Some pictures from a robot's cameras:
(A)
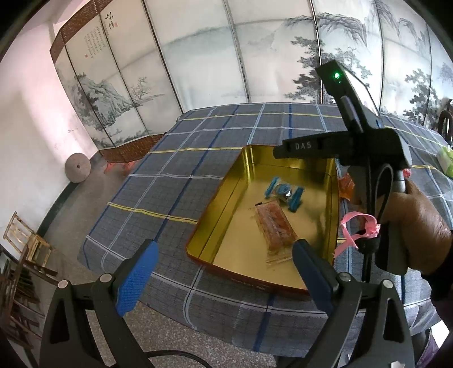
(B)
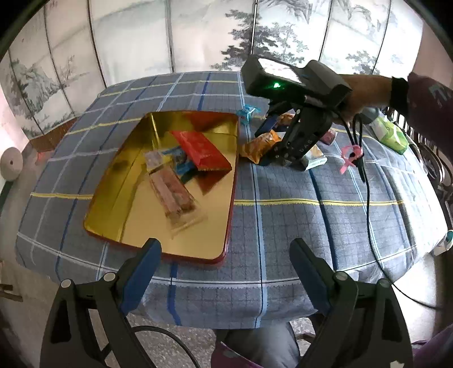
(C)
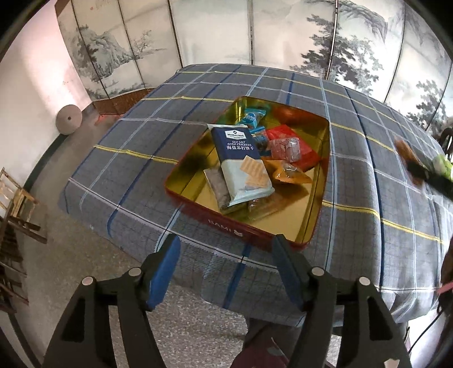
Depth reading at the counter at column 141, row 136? I'd say 34.1 cm.
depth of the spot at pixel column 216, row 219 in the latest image It's 18.7 cm away.
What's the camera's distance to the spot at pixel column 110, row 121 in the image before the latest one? It's about 36.0 cm away.
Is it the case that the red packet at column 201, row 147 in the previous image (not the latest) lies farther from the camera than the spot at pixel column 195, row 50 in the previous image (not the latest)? Nope.
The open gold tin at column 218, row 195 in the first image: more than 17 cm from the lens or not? Yep.
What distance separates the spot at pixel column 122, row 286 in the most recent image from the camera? Around 6.0 cm.
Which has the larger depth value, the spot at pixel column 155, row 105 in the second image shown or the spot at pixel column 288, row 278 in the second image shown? The spot at pixel column 155, row 105 in the second image shown sits farther back.
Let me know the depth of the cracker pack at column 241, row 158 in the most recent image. It's roughly 21.1 cm from the lens.
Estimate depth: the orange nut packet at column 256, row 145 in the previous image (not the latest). The depth is 27.1 cm.
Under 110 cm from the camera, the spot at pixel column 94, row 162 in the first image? Nope.
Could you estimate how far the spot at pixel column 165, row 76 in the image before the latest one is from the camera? I'd say 53.0 cm.
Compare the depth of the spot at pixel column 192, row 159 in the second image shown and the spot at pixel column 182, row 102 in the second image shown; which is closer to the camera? The spot at pixel column 192, row 159 in the second image shown is closer to the camera.
